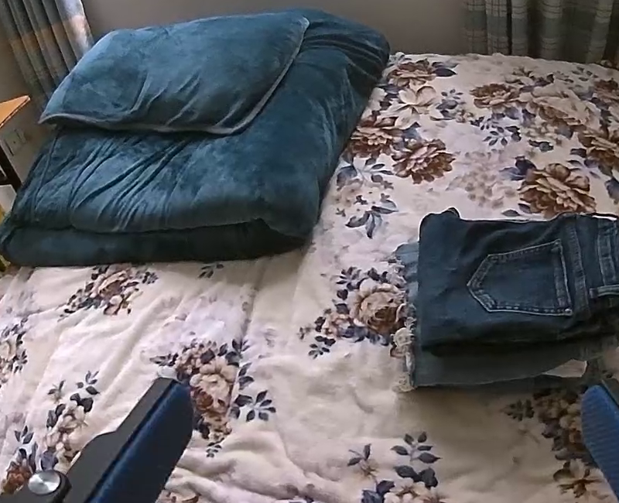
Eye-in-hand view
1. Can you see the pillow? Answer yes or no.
Yes
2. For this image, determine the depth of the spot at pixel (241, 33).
The spot at pixel (241, 33) sits about 40.5 in away.
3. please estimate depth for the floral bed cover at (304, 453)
24.0 in, roughly.
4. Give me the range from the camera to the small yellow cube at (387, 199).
I don't see the small yellow cube anywhere in the frame.
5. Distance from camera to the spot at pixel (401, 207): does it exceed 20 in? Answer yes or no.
Yes
